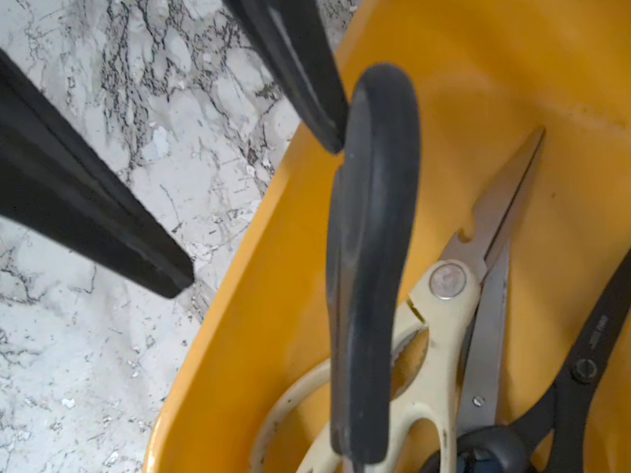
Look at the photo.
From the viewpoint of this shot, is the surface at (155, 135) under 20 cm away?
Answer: No
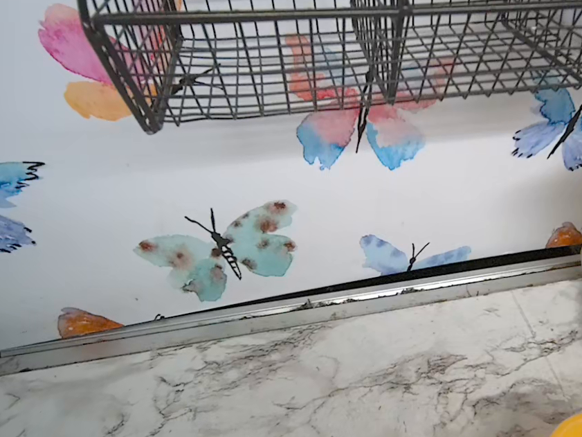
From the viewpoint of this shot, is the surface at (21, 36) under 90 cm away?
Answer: Yes
